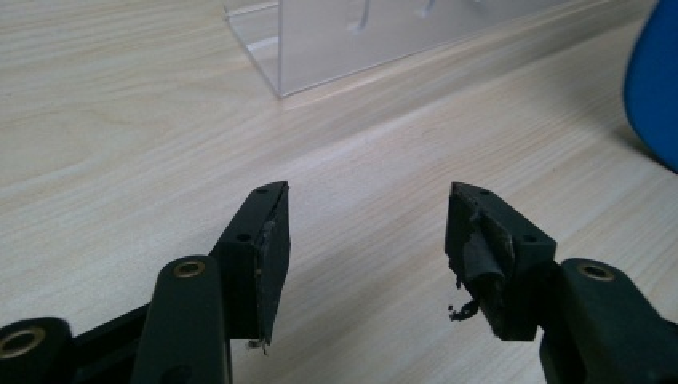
Q1. Range to pixel (x=104, y=124)? Use centimeters. Round it. Leave out the unit.
A1. 15

Q2. Range to the cap seen at (x=654, y=88)? Use centimeters. Round it. Leave out the unit.
A2. 16

Q3. Range to pixel (x=309, y=370)? Use centimeters. Round it. Leave out the unit.
A3. 11

